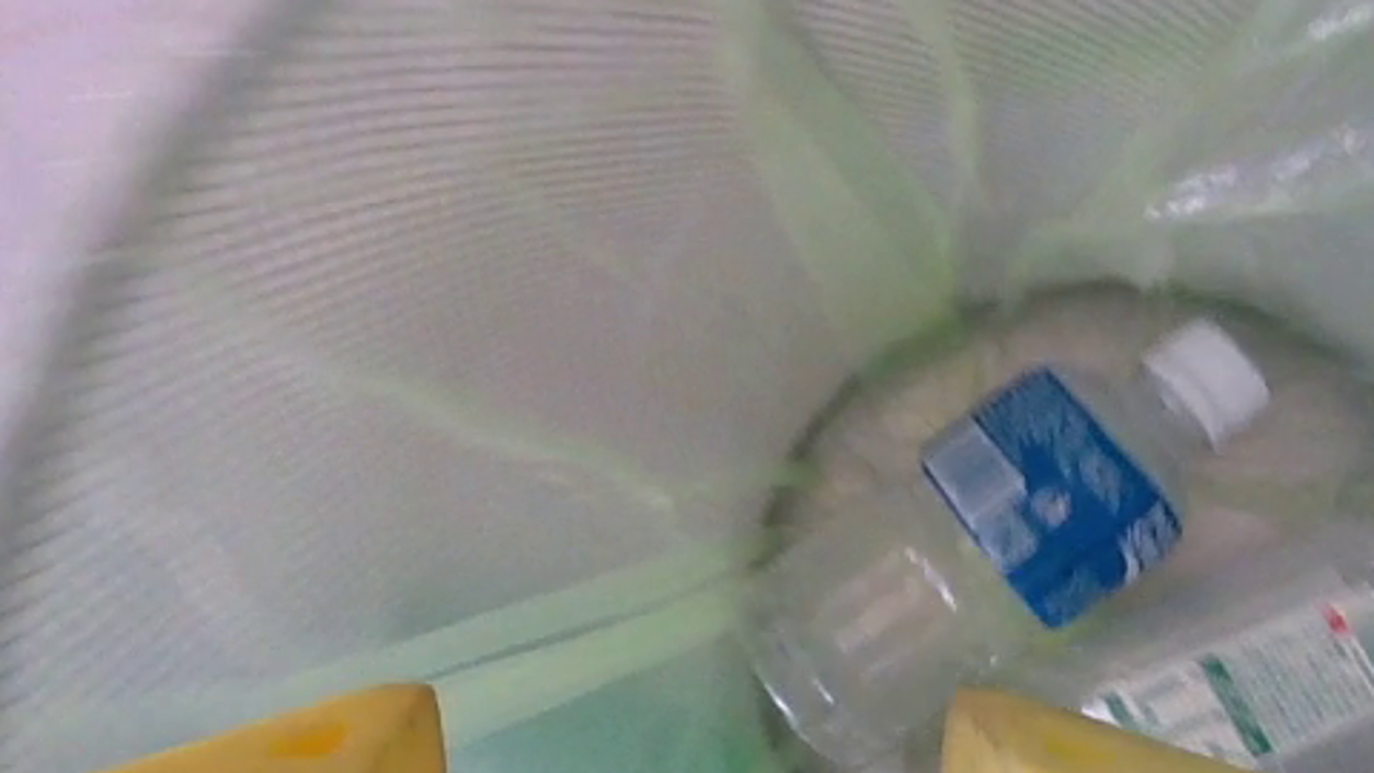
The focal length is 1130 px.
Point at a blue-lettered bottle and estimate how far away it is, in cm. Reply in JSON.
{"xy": [1040, 505], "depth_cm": 29.9}
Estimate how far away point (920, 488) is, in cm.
36.8
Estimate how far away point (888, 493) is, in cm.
37.3
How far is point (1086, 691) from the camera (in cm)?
29.4
